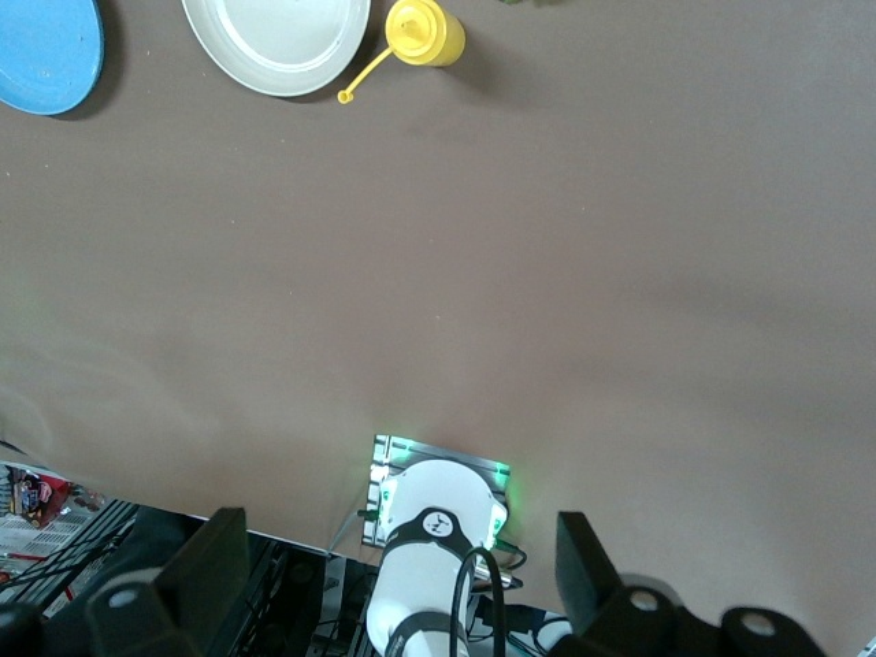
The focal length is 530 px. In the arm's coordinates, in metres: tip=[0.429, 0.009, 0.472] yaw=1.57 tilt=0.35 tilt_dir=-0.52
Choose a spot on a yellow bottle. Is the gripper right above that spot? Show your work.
Yellow bottle: at (424, 34)
Where the gripper would land: (501, 213)
Error right in the image ~ -0.052 m
Error up in the image ~ 0.164 m
Image right, in the arm's axes = (cos(yaw), sin(yaw)) = (cos(1.57), sin(1.57)) = (0.001, 1.000)
Image up, in the arm's axes = (-sin(yaw), cos(yaw)) = (-1.000, 0.001)
Move = error right * image right + error up * image up = -0.052 * (0.001, 1.000) + 0.164 * (-1.000, 0.001) = (-0.164, -0.052) m
Goal = tip + move = (0.429, 0.009) + (-0.164, -0.052) = (0.265, -0.043) m
Distance to move = sqrt((-0.164)**2 + (-0.052)**2) = 0.172 m
Lined up (within 0.02 m)? 0.172 >= 0.02, so no
